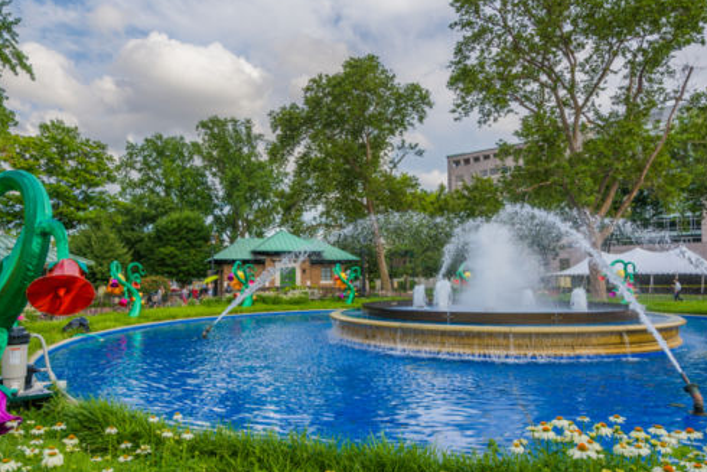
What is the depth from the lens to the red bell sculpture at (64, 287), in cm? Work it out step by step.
Edge pixels: (29, 304), (81, 269)
True span parallel to the image plane ≈ 31.1 cm
Span in pixels = √((81 − 29)² + (304 − 269)²) = 63 px
Focal length ≈ 480 px
Distance from the camera = focal length × true span / span in pixels = 480 × 31.1 / 63 = 237.0 cm
